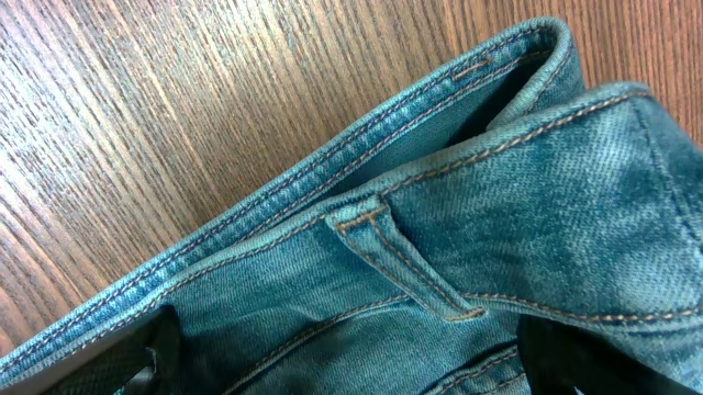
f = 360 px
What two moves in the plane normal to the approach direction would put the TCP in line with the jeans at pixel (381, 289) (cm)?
right by 0.9 cm, up by 0.4 cm

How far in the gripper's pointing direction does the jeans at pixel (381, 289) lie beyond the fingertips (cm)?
0.9 cm

